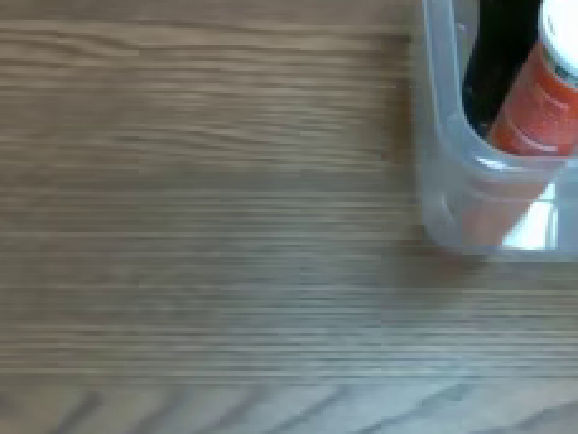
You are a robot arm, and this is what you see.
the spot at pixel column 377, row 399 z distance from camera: 31.0 centimetres
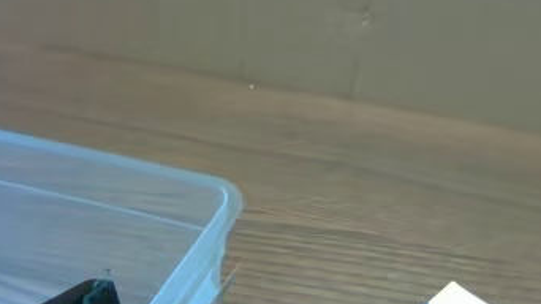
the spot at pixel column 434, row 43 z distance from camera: 57.7 centimetres
